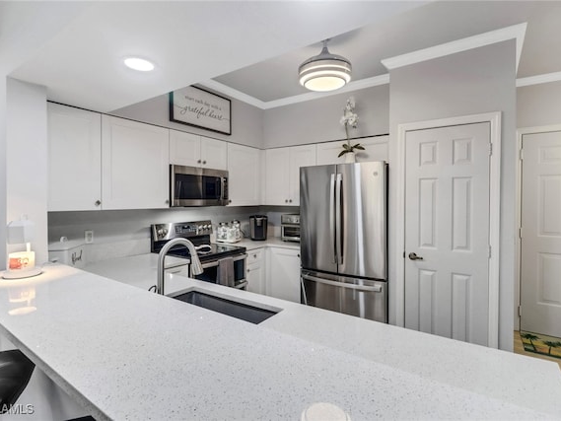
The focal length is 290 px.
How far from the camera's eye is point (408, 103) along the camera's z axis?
2.53 m

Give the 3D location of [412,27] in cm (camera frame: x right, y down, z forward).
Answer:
(95, -133, 212)

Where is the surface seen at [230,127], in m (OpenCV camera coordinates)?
(-0.59, -0.97, 3.46)

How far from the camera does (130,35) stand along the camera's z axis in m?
1.24

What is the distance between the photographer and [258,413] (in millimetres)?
541

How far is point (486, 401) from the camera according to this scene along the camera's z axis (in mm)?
561

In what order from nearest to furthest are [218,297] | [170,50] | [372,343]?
[372,343] < [170,50] < [218,297]

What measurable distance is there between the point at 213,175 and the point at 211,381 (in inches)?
106

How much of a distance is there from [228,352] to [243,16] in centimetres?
115

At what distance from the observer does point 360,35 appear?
227 centimetres

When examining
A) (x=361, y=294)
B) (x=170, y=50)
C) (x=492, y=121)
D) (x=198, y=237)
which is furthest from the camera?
(x=198, y=237)

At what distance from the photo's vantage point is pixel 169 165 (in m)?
2.78

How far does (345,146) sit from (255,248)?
1509mm

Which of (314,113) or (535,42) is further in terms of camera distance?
(314,113)

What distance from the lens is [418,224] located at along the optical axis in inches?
98.0

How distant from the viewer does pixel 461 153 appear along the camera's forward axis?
2314mm

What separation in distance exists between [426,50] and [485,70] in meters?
0.47

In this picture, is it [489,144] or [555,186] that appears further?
[555,186]

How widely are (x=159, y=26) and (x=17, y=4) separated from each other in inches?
39.7

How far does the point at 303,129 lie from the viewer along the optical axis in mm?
3676

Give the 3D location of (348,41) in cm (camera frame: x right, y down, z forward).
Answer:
(55, -136, 237)

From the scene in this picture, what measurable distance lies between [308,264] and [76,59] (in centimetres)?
234

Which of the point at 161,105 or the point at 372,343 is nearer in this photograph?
the point at 372,343
